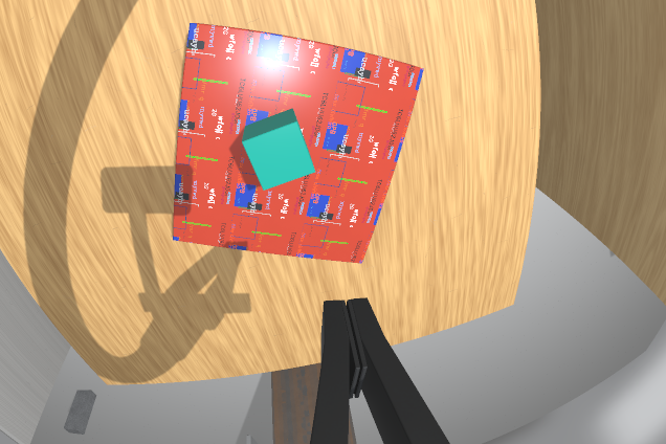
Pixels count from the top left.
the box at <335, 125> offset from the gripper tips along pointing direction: 0.164 metres.
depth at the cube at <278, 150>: 0.230 metres.
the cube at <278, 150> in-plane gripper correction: Left by 0.023 metres / up by 0.020 metres.
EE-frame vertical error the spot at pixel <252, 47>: Up by 0.084 metres.
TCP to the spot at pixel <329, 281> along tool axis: 0.185 metres.
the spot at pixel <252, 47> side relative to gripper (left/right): Left.
